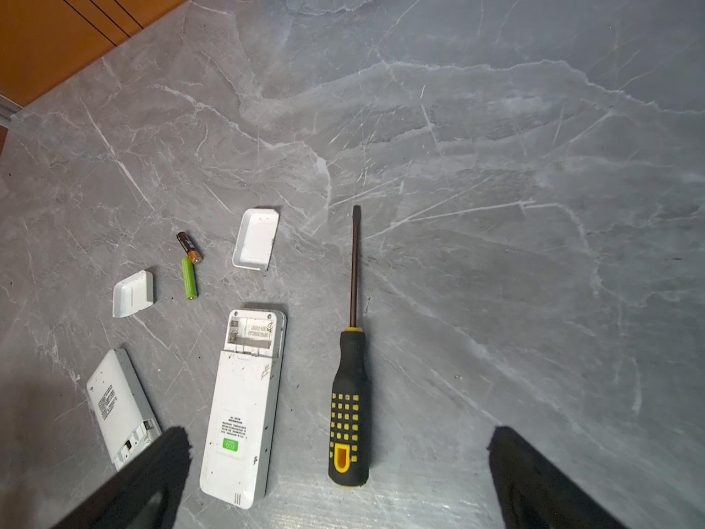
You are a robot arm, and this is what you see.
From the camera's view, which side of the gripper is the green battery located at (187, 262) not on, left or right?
right
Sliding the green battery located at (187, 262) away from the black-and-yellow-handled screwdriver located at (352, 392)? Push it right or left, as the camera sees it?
left
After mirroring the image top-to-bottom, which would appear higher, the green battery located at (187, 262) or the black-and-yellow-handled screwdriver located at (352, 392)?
the black-and-yellow-handled screwdriver
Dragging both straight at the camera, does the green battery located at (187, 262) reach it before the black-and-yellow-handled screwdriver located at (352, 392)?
no
